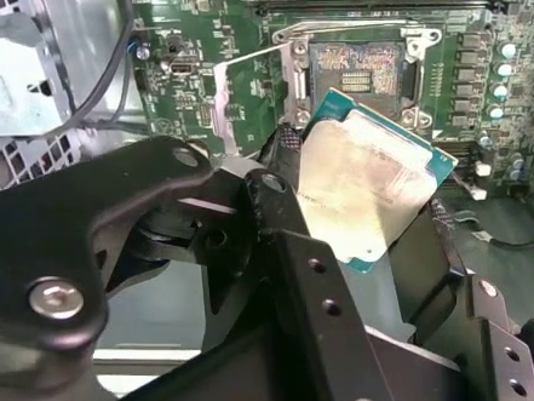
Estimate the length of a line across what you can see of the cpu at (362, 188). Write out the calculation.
Real span ≈ 4.1 cm
Edges: (300, 151), (411, 217)
Span in pixels = √((411 − 300)² + (217 − 151)²) = 129 px
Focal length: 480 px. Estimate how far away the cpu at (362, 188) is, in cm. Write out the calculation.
Depth = focal length × real span / span in pixels = 480 × 4.1 / 129 = 15.3 cm
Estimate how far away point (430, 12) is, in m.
0.28
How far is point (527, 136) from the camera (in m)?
0.33
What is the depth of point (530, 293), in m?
0.28
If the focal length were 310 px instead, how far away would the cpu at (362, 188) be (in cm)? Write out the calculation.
Depth = focal length × real span / span in pixels = 310 × 4.1 / 129 = 9.9 cm
